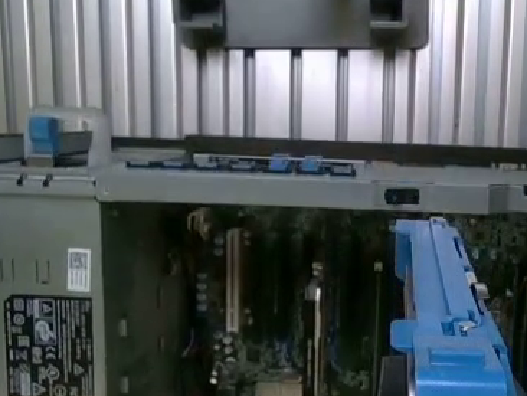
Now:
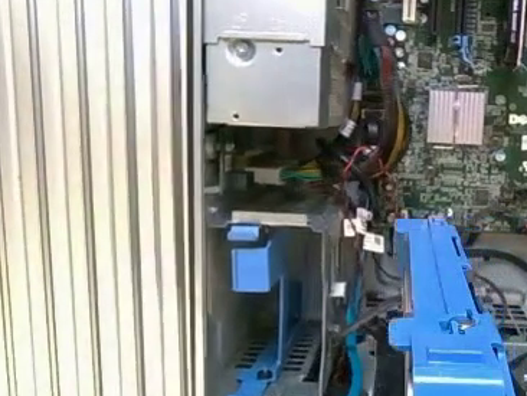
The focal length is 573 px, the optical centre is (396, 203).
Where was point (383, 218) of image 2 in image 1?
out of view
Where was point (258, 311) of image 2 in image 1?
out of view
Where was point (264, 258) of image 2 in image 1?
out of view
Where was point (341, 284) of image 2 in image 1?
out of view
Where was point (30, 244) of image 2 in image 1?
out of view
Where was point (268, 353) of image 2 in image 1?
out of view
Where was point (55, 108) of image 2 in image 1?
out of view
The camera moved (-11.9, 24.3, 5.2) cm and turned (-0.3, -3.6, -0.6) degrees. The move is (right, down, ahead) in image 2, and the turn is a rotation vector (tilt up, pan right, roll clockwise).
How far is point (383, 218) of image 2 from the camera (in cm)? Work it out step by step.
Match in image 1: out of view, so can't triangulate
Depth ~ 45.8 cm
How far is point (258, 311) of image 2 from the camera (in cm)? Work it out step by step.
Match in image 1: out of view, so can't triangulate
Depth ~ 43.2 cm
